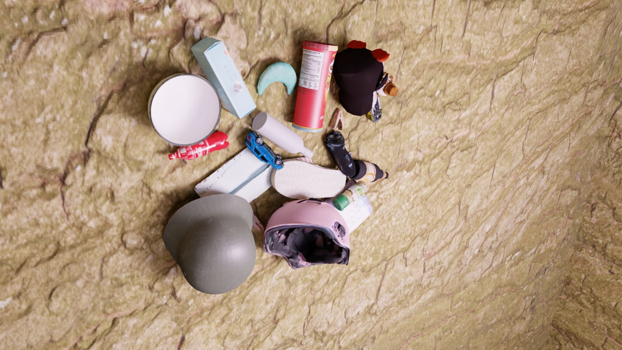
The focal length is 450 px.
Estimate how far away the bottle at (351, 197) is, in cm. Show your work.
Edges: (334, 206), (365, 184)
Real size ≈ 11.2 cm
Apparent size = √((365 − 334)² + (206 − 184)²) = 38 px
Depth = focal length × real size / apparent size = 450 × 11.2 / 38 = 132.6 cm
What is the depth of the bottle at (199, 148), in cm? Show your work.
Edges: (168, 158), (227, 137)
Real size ≈ 14.3 cm
Apparent size = √((227 − 168)² + (158 − 137)²) = 63 px
Depth = focal length × real size / apparent size = 450 × 14.3 / 63 = 102.1 cm
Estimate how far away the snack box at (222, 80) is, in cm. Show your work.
Edges: (202, 38), (246, 115)
Real size ≈ 19.4 cm
Apparent size = √((246 − 202)² + (115 − 38)²) = 89 px
Depth = focal length × real size / apparent size = 450 × 19.4 / 89 = 98.1 cm
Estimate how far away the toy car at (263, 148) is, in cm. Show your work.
Edges: (247, 134), (281, 169)
Real size ≈ 11.9 cm
Apparent size = √((281 − 247)² + (169 − 134)²) = 49 px
Depth = focal length × real size / apparent size = 450 × 11.9 / 49 = 109.3 cm
